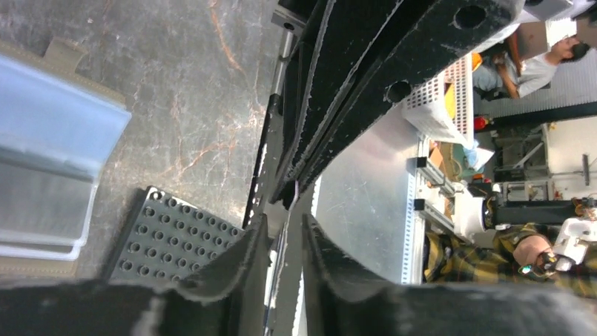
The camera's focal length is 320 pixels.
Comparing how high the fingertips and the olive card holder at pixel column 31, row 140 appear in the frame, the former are lower.
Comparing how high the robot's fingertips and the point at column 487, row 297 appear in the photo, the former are higher.
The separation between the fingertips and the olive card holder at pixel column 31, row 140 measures 0.207 metres.
